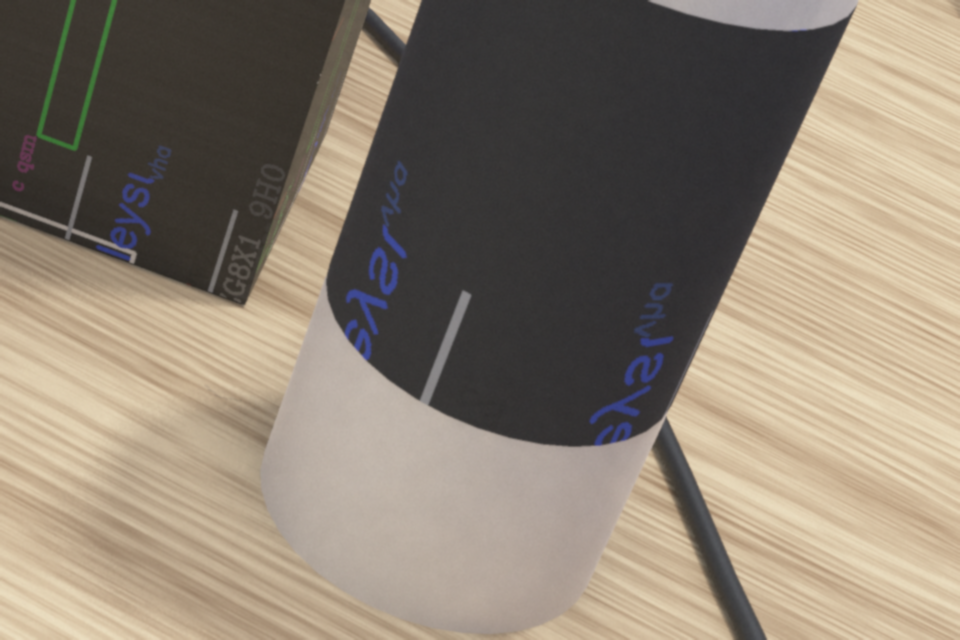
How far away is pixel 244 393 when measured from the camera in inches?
16.09

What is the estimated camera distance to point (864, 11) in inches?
25.45

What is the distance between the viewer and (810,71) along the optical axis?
0.330 m

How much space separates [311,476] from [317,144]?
117 mm

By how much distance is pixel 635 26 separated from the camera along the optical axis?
31.5cm

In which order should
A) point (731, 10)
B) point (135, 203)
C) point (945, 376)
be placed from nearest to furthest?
point (731, 10) < point (135, 203) < point (945, 376)

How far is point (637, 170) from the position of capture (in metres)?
0.327

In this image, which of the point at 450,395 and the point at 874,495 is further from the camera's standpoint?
the point at 874,495

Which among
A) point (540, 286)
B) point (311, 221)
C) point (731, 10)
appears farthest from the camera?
point (311, 221)

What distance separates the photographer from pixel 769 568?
16.41 inches

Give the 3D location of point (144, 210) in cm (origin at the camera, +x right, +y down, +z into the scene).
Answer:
(-6.1, -2.0, 42.3)

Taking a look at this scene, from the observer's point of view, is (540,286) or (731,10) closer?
(731,10)

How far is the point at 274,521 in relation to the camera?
382 mm

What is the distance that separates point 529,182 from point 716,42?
3.4 cm

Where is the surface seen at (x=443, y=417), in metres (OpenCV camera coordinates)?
(-0.006, 0.015, 0.352)

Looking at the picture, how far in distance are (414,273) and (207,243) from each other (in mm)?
88

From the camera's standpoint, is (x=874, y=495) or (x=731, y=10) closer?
(x=731, y=10)

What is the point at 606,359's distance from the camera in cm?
34.7

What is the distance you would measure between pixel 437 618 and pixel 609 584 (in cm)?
3.9

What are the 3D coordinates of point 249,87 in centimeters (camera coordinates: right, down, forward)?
(-4.0, -4.1, 40.7)

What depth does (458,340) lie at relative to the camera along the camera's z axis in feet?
1.134

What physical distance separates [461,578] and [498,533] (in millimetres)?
11

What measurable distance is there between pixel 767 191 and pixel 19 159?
0.483 feet
